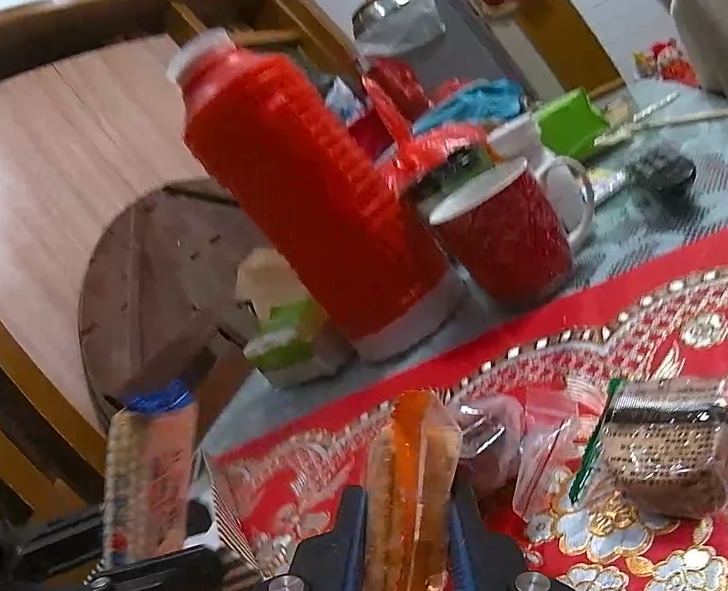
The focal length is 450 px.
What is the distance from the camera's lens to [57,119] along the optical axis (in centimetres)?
125.0

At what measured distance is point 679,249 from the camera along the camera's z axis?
0.799 ft

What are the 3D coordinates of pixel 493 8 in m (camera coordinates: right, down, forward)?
(0.700, -1.738, 2.212)

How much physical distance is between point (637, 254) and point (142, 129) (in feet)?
5.680

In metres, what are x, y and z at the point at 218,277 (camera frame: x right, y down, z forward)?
(-0.472, -0.070, 1.424)

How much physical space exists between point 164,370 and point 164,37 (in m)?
1.724

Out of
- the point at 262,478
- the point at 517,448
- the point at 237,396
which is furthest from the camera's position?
the point at 237,396

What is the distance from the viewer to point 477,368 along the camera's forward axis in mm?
290

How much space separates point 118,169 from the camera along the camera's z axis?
4.505 feet

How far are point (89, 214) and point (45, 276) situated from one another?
0.265m

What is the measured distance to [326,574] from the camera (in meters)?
0.076

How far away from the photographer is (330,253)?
393 mm

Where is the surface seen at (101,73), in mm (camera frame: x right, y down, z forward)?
(-1055, -951, 1459)

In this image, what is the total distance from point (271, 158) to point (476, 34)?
6.056 ft

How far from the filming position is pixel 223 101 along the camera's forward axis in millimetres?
344

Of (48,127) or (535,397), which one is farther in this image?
(48,127)

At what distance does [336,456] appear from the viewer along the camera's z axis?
31.7cm

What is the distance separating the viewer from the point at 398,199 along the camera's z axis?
0.408 m

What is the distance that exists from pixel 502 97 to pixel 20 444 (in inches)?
61.87

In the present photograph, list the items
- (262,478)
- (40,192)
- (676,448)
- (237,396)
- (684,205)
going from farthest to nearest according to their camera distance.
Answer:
(40,192) > (237,396) > (262,478) > (684,205) > (676,448)

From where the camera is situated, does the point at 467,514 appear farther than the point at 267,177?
No

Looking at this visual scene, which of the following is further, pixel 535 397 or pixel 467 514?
pixel 535 397

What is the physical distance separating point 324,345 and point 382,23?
6.502 ft
